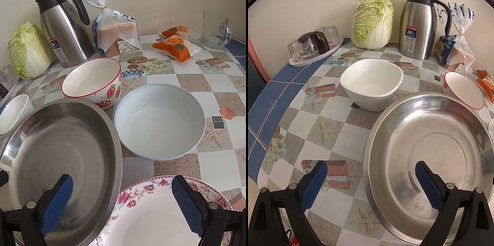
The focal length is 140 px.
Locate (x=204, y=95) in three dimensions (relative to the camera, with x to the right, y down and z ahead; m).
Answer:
(0.157, -0.056, 0.240)

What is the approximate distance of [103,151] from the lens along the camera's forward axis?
181mm

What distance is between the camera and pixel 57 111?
223 millimetres

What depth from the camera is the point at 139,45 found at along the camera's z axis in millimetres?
397

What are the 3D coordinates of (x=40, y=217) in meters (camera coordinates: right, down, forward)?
(-0.047, 0.051, 0.056)

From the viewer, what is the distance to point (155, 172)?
18.4 cm

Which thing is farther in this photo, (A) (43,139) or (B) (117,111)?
(A) (43,139)

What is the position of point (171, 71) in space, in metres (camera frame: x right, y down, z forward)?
(0.110, -0.118, 0.295)

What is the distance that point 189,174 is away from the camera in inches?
6.69

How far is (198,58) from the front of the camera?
1.020 ft

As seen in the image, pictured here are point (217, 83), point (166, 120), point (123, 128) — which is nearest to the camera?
point (123, 128)

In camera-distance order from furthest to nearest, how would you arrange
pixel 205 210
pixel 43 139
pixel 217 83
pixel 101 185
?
pixel 217 83 → pixel 43 139 → pixel 101 185 → pixel 205 210

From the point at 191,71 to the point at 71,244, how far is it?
37.4 cm

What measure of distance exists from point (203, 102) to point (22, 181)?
353 millimetres

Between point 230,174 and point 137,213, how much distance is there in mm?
146

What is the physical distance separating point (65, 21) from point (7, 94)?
0.379 meters

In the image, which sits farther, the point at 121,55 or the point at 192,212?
the point at 121,55

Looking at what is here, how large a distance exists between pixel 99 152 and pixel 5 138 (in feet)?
1.087

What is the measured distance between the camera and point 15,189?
0.171 m

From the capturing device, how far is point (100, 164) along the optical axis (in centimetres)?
17.5

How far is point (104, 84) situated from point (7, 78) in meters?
0.536

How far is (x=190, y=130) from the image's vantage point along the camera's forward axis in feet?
0.567

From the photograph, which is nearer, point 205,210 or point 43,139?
point 205,210
